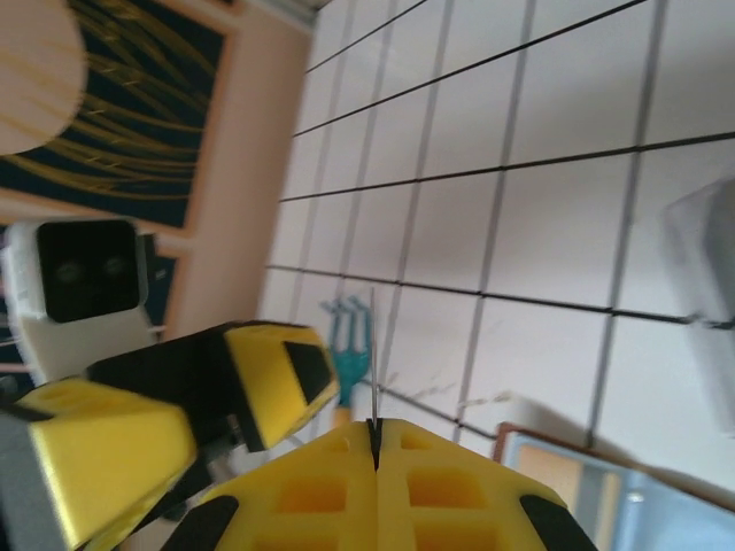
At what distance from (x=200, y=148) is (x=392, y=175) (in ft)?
1.18

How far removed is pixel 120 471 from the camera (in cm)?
12.1

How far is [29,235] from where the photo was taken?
0.17 m

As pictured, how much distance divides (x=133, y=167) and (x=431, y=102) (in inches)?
17.23

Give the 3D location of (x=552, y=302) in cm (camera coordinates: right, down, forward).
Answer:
(12.4, 1.5, 30.2)

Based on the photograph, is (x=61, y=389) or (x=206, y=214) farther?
(x=206, y=214)

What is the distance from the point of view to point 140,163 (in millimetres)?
640

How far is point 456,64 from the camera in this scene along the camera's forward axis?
0.42 m

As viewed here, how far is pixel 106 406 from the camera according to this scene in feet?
0.42

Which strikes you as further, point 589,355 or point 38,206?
point 38,206

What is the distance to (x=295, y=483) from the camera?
70mm

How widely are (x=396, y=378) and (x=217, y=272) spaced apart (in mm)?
404

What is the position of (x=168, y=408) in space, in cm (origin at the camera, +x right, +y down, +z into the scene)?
(-5.6, 3.6, 12.8)

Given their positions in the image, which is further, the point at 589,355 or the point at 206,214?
the point at 206,214

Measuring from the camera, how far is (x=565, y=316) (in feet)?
0.96

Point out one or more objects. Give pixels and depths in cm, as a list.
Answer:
- teal toy rake (345,350): 47.6 cm

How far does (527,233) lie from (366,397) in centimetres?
22.0

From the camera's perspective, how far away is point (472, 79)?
398mm
